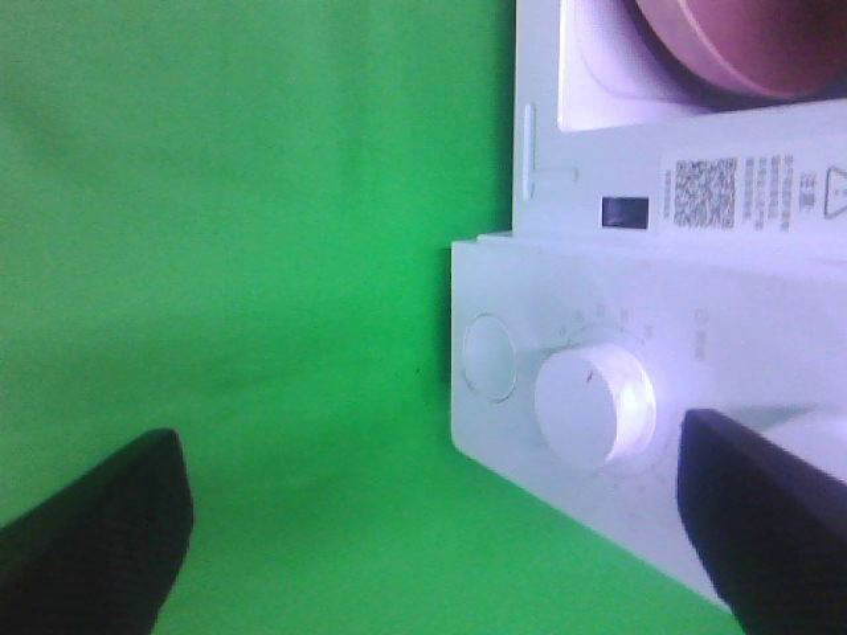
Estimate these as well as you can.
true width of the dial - 4 cm.
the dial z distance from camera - 20 cm.
